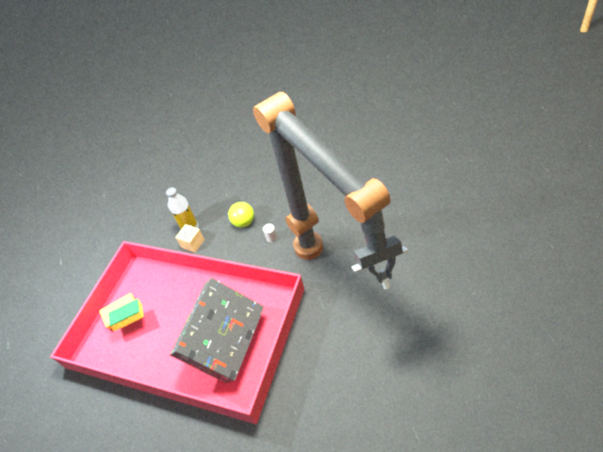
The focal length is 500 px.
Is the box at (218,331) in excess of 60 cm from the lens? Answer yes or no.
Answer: yes
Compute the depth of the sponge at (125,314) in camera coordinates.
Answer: 141 cm
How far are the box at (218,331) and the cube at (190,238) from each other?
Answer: 39 cm
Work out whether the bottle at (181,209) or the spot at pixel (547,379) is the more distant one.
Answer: the bottle at (181,209)
